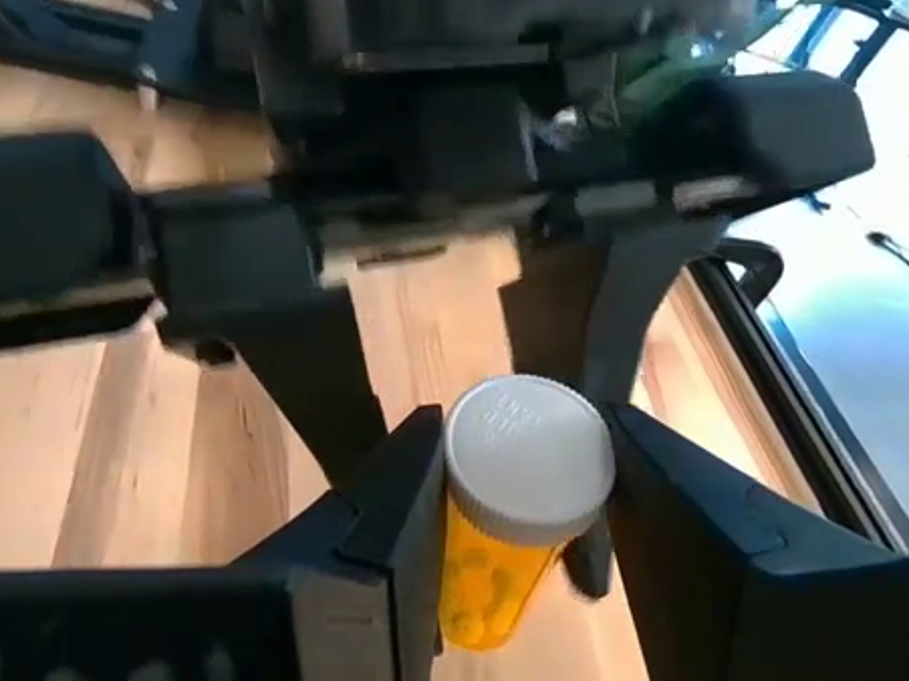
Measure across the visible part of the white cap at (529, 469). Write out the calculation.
Physical span ≈ 2.7 cm
Endpoints: (529, 375), (529, 545)
Apparent span = 545 - 375 = 170 px
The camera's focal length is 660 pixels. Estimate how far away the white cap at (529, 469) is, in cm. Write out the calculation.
Distance = focal length * physical span / apparent span = 660 * 2.7 / 170 = 10.5 cm
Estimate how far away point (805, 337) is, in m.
2.148
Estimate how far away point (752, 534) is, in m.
0.064
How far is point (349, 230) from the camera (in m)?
0.123
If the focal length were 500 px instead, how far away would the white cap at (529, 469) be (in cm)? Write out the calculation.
Distance = focal length * physical span / apparent span = 500 * 2.7 / 170 = 7.9 cm
